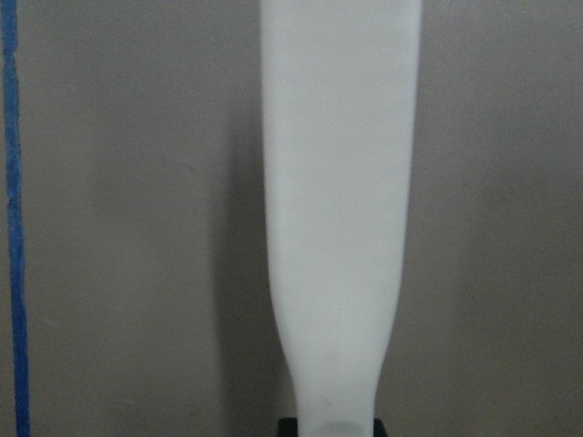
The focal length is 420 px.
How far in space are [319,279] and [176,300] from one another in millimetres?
180

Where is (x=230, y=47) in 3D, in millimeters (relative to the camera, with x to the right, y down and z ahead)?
(-36, -98, 244)

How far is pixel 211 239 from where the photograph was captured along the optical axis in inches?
10.17

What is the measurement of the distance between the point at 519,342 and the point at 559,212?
83 millimetres

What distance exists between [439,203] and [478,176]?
28 millimetres

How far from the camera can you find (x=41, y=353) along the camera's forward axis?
0.888ft

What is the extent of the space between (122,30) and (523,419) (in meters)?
0.342

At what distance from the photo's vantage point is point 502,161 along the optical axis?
0.812 feet

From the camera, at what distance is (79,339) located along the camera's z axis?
0.882 ft

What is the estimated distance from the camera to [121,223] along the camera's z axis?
259 millimetres

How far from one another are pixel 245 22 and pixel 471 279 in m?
0.203

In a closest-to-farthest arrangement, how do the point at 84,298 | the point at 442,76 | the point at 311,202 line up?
the point at 311,202 < the point at 442,76 < the point at 84,298

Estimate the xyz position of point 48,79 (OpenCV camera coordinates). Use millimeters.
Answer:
(-145, -82, 250)

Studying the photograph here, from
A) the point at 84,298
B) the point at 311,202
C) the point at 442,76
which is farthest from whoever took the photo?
the point at 84,298

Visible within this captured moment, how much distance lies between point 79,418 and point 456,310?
0.827 ft

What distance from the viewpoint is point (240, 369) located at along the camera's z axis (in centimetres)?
26.8

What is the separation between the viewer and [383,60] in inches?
3.90

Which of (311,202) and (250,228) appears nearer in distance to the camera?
(311,202)

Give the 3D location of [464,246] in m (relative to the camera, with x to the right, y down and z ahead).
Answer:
(0.103, 0.018, 0.254)

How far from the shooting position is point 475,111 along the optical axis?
0.802ft

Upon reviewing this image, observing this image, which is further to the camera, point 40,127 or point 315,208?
point 40,127

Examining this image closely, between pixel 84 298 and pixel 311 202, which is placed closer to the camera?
pixel 311 202

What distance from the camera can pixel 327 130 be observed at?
0.101 m
